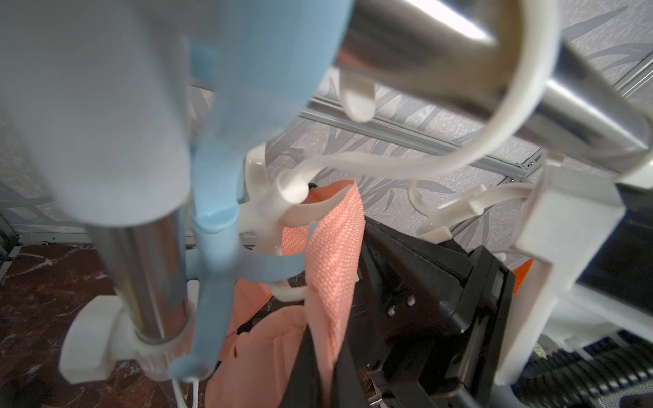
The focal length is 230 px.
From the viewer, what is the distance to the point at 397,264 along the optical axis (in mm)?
144

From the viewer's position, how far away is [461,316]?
11.9cm

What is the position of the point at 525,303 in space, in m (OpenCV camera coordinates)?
(0.089, 0.042, 0.101)

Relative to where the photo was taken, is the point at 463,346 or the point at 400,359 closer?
the point at 463,346

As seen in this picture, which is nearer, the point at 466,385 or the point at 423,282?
the point at 466,385

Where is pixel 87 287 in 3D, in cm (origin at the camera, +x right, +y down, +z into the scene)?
(-43.8, 14.6, 42.0)

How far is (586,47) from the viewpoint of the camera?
46.8cm

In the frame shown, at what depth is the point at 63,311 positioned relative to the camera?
387 millimetres

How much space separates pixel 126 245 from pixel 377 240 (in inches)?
5.19

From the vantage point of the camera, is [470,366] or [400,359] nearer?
[470,366]

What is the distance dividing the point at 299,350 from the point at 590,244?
104 mm

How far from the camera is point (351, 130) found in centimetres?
47.7

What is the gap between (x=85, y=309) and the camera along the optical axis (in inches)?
3.96

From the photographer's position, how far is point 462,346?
0.119m

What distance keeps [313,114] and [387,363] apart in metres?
0.347

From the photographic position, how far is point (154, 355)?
3.89 inches

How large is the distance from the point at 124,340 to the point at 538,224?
17.5 cm
